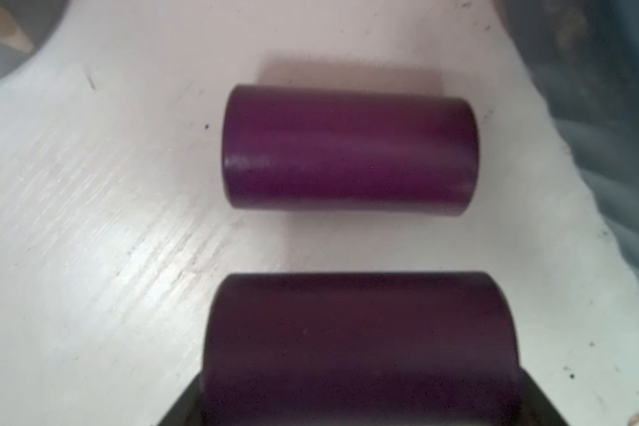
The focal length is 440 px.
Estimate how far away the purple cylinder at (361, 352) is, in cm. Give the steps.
Real span ≈ 6.0 cm
Opposite edges: (204, 354), (517, 352)
Apparent span = sqrt((517 - 204)^2 + (354 - 352)^2) = 313 px
Depth = focal length * real span / apparent span = 440 * 6.0 / 313 = 8.4 cm
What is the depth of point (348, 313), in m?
0.086
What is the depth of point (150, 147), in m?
0.123
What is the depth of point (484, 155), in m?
0.132
